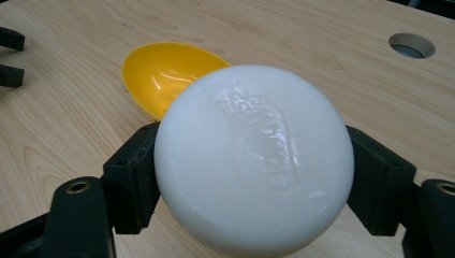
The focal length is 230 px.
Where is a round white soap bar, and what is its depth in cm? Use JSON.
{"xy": [254, 158], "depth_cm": 7.1}
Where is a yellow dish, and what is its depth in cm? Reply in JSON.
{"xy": [163, 66], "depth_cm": 21.9}
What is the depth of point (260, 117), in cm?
7.5
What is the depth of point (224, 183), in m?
0.069
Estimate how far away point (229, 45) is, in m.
0.294
